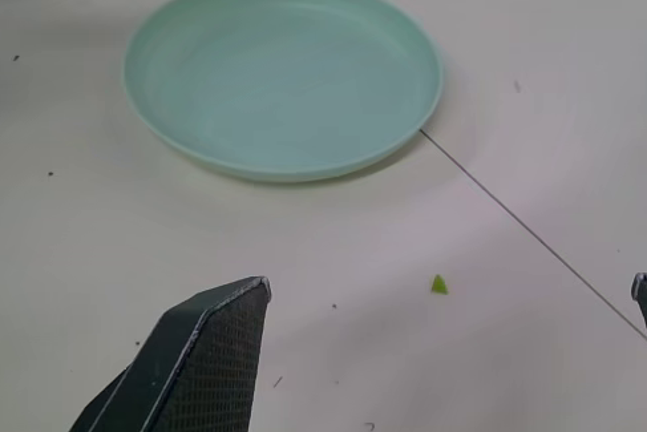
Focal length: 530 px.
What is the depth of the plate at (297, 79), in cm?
33.8
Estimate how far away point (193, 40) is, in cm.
36.3
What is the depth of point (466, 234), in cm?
30.6
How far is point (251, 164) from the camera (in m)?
0.306
